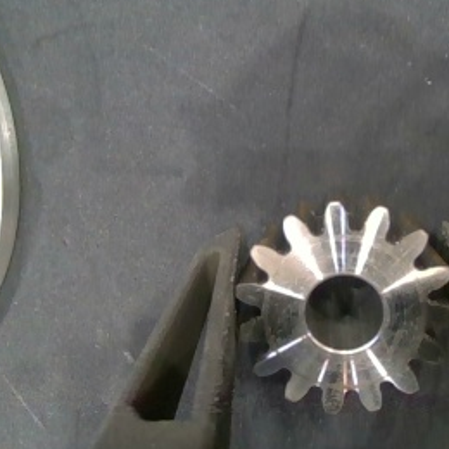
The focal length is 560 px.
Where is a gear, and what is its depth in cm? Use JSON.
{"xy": [349, 315], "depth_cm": 11.1}
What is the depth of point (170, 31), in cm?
11.8
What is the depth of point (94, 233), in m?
0.131
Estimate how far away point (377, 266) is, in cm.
10.7
